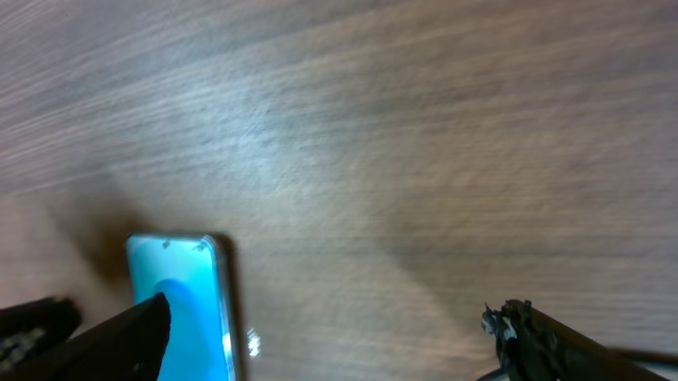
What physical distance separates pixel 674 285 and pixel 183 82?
221 mm

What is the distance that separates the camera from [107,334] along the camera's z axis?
0.070 metres

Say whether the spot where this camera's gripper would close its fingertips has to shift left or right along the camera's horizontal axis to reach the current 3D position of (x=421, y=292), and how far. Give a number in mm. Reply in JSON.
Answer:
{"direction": "right", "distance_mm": 37}

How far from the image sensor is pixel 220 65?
16.7cm

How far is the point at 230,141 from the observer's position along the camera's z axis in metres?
0.171

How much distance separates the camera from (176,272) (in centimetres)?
18.8

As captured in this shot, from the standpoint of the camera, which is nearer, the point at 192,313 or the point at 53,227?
the point at 192,313

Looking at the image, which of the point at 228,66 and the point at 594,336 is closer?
the point at 594,336

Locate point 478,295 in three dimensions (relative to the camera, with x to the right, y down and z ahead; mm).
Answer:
(58, 43, 139)

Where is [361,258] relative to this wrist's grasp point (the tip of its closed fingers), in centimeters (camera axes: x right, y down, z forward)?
(1.2, -0.4, 6.0)

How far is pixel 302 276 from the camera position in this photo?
0.168m

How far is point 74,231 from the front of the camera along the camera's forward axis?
0.744ft

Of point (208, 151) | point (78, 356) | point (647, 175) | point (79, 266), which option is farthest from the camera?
point (79, 266)

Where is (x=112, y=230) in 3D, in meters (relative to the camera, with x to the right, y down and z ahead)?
(-0.139, 0.025, 0.213)

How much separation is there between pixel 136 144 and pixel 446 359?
196mm

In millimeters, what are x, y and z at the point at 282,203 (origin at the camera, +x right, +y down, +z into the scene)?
(-26, 7, 166)

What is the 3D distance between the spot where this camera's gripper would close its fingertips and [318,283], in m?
0.072

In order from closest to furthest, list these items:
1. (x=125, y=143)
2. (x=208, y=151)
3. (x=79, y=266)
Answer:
1. (x=208, y=151)
2. (x=125, y=143)
3. (x=79, y=266)

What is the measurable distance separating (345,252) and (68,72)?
0.666 feet

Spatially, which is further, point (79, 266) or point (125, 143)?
point (79, 266)

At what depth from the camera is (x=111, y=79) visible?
19.6 cm

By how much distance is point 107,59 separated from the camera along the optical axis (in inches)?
7.68

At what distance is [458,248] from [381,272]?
3.5 cm

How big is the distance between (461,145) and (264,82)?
93mm

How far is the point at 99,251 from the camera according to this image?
0.723ft

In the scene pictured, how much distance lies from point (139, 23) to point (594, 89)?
21.2 centimetres

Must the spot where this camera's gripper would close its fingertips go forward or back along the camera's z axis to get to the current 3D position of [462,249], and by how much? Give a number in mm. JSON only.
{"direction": "forward", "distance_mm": 44}
